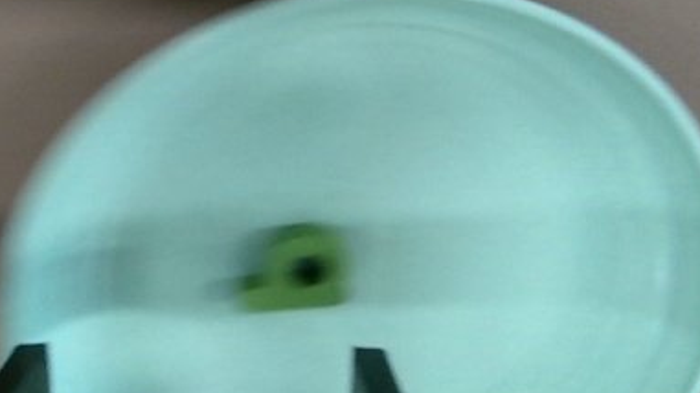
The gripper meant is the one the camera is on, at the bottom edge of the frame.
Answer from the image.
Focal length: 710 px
How far left or right of the fingertips is the green plate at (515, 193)? Answer in cm. Positive means right.

8.7

What vertical jog, in the gripper's own frame, puts the fingertips in line with the green plate? Answer in cm. Count down as positive.

-3.4

